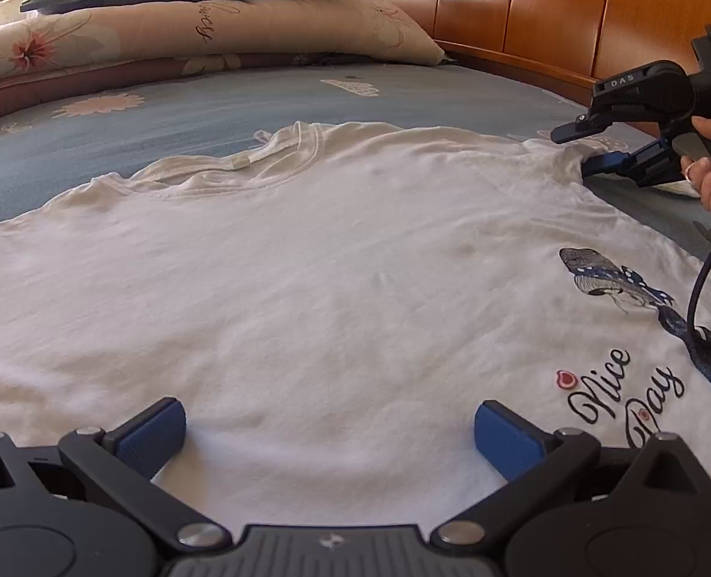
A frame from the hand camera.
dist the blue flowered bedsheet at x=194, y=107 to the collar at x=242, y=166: 0.242m
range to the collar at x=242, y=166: 0.334m
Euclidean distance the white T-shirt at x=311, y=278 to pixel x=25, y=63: 0.744m
